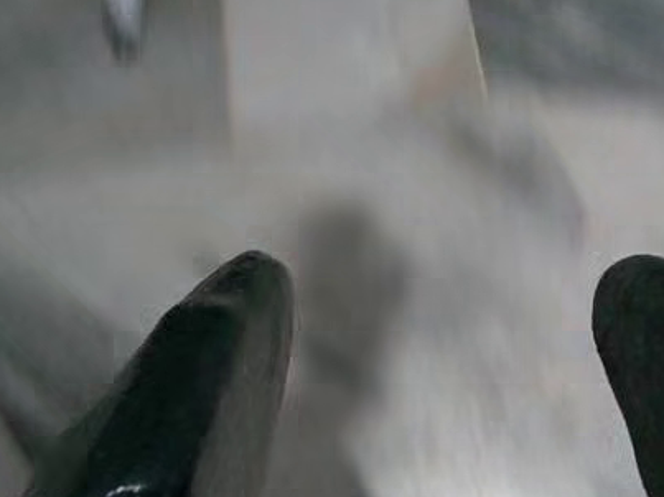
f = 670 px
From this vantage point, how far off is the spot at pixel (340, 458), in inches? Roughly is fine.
~25 in
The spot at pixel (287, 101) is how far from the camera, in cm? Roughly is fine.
~78 cm
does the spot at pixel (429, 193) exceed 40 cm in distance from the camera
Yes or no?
yes
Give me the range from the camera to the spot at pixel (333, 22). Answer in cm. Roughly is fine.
~80 cm
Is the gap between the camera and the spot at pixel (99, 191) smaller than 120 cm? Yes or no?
yes
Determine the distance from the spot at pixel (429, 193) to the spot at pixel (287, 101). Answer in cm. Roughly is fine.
~20 cm
